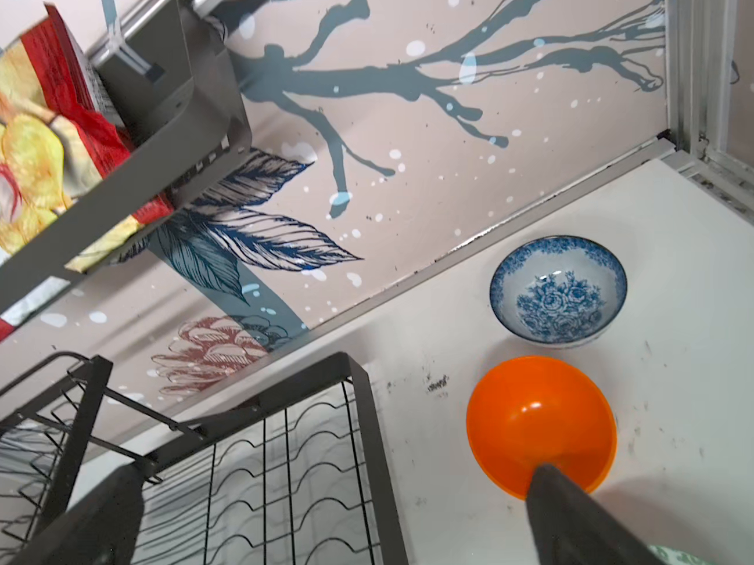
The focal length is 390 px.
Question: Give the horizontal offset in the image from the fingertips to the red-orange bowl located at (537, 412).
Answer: 18.1 cm to the right

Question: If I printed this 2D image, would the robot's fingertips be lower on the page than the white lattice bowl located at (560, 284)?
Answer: yes

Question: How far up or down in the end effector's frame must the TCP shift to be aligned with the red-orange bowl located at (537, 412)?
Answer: 18.4 cm down

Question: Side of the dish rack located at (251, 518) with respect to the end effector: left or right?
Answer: left

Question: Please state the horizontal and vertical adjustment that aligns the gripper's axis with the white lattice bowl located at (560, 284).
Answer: 24.1 cm to the right, 12.1 cm down

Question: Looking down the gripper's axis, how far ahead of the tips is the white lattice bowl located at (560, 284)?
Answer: 30.8 cm

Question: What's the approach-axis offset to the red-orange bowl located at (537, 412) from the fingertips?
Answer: 19.9 cm

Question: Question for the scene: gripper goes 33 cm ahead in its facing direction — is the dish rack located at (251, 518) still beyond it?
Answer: no

